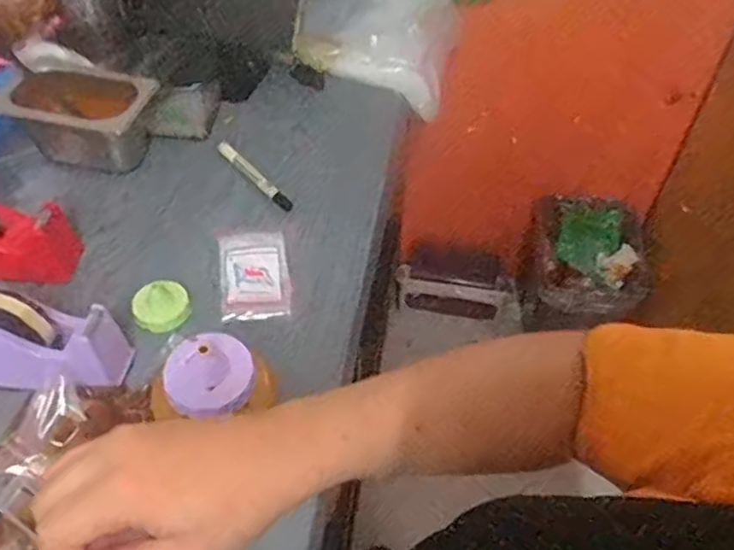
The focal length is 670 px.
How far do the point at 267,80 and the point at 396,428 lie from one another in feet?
2.44

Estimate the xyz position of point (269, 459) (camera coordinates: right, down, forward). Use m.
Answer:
(-0.045, 0.084, 0.309)

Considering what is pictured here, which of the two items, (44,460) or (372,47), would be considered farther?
(372,47)

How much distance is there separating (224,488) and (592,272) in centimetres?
120.2

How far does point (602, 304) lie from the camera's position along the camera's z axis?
54.33 inches

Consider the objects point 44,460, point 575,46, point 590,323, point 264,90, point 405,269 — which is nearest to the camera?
point 44,460

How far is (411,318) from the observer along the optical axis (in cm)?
168.2

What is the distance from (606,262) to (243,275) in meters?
0.92

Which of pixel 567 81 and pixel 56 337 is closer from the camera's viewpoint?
pixel 56 337

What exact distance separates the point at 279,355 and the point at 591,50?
2.738 ft

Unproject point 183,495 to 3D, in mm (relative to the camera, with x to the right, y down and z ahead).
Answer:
(-78, 94, 286)

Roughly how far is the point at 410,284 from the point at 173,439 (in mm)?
1350

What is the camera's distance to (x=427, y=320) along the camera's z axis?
5.558 ft

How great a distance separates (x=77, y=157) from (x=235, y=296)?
317 mm

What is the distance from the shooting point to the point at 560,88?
4.402 feet

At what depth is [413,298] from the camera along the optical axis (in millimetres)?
1657

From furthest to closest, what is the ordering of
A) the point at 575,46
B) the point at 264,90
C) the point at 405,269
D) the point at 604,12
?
the point at 405,269 > the point at 575,46 > the point at 604,12 > the point at 264,90

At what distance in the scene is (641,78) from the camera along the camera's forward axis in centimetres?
121.7

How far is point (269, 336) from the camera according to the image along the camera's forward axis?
2.462ft

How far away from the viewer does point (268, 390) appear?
47.5 centimetres

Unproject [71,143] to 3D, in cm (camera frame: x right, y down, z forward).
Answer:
(-37.5, -16.6, 85.2)

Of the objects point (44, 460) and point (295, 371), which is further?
point (295, 371)

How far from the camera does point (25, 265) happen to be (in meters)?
0.74
